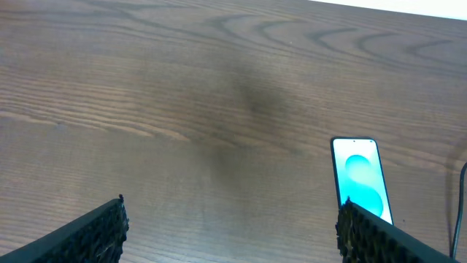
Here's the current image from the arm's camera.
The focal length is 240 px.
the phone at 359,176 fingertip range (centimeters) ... 33.4
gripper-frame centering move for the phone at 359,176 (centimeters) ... 19.2 to the right; 15.1 down
